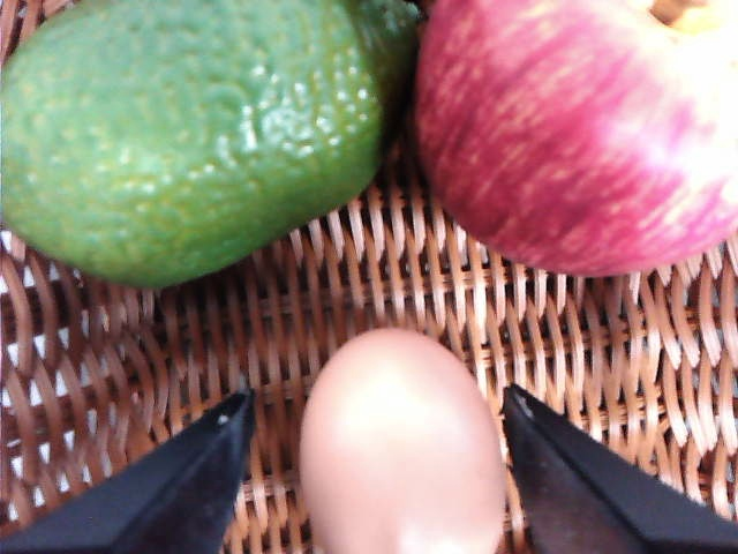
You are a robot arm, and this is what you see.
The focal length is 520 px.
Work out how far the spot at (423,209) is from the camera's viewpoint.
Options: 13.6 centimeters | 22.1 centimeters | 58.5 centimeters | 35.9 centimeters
13.6 centimeters

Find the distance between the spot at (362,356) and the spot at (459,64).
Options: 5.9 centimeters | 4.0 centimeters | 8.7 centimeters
5.9 centimeters

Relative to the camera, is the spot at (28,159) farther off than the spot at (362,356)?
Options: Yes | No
No

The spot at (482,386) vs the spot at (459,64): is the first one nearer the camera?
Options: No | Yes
No

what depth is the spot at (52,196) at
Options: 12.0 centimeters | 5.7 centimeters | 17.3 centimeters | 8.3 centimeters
8.3 centimeters

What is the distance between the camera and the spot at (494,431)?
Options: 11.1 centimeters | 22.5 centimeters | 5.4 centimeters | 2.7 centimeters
11.1 centimeters

